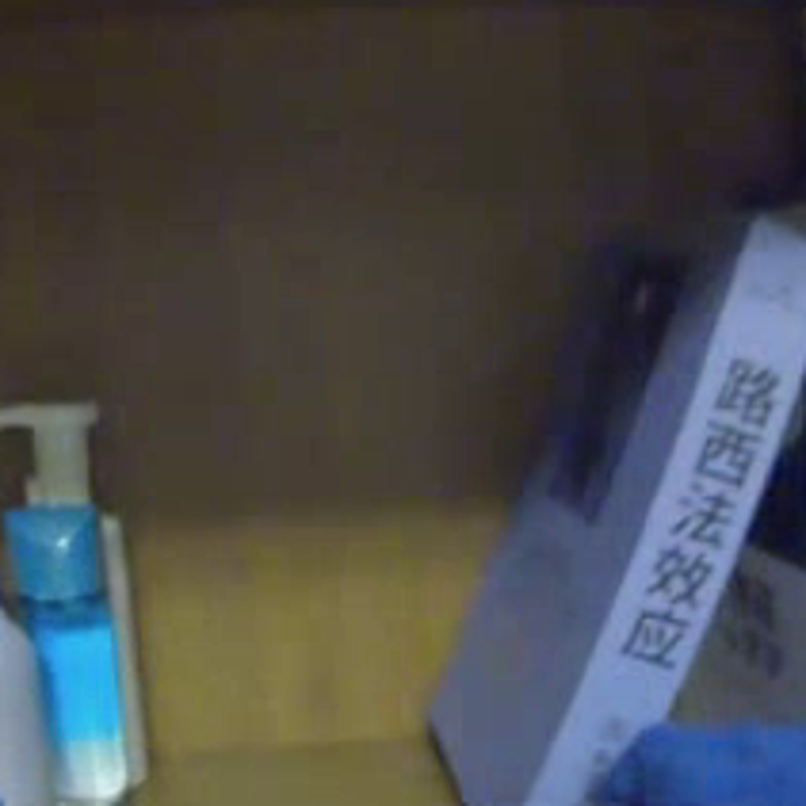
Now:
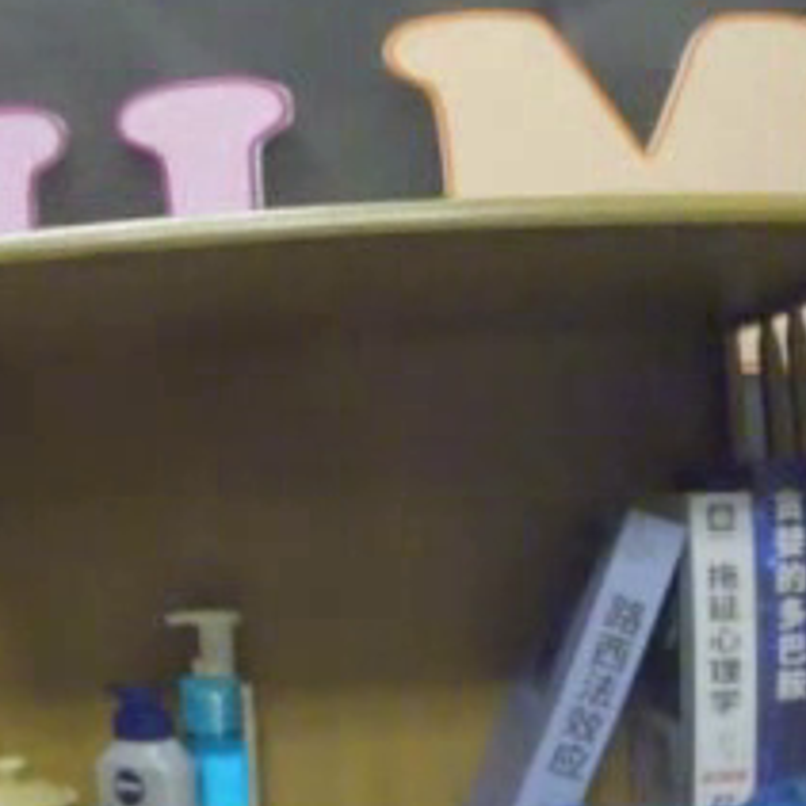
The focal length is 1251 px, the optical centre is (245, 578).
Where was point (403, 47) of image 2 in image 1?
out of view
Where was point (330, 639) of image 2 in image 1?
[233, 445]
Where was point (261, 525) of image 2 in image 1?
[124, 277]
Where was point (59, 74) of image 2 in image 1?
out of view
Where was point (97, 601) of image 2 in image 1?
out of view
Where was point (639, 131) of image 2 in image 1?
out of view
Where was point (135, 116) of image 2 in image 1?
out of view
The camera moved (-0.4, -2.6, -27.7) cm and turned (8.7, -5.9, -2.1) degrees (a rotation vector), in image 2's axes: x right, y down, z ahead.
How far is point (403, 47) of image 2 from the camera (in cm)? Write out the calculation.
In image 1: out of view, so can't triangulate
Estimated depth ≈ 83.1 cm
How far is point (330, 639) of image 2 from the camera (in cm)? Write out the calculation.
In image 1: (233, 445)
Lens distortion: too large to triangulate
Estimated depth ≈ 80.7 cm
